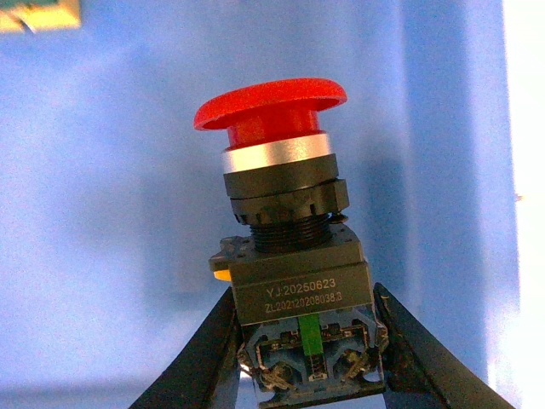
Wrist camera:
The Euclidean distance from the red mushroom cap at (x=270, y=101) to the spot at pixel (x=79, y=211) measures 96 millimeters.
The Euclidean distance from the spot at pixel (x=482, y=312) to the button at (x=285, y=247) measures 89 millimeters.
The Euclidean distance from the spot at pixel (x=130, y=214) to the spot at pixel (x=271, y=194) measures 76 millimeters.
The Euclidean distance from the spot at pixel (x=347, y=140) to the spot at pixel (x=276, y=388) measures 91 millimeters.
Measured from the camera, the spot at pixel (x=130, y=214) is 131 millimeters away.
